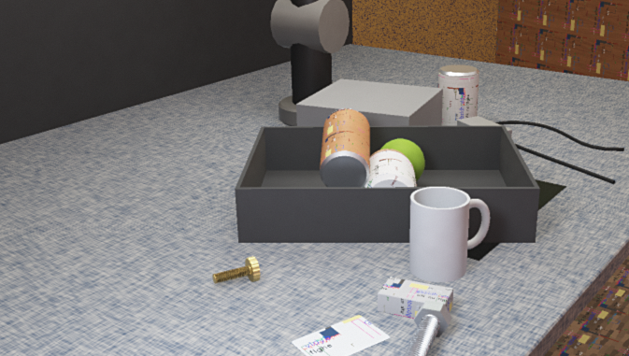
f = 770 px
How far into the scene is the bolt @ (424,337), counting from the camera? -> The bolt @ (424,337) sits 73.1 cm from the camera.
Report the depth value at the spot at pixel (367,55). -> The spot at pixel (367,55) lies at roughly 201.8 cm from the camera.
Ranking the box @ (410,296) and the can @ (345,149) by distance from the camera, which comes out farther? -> Of the box @ (410,296) and the can @ (345,149), the camera is farther from the can.
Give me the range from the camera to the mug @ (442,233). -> The mug @ (442,233) appears at a camera distance of 85.5 cm.
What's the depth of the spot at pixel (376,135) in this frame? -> The camera depth at the spot at pixel (376,135) is 119.4 cm.
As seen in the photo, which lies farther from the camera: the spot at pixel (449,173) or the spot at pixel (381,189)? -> Between the spot at pixel (449,173) and the spot at pixel (381,189), the object deeper in the scene is the spot at pixel (449,173).
